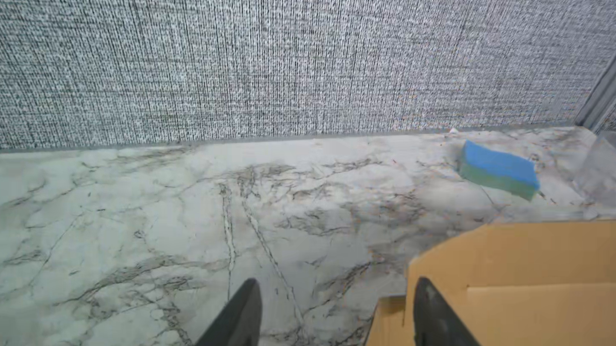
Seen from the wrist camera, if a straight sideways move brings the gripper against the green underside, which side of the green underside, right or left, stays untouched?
right
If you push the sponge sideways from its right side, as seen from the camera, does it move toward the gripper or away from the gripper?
toward the gripper
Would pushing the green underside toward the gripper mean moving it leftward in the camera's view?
yes
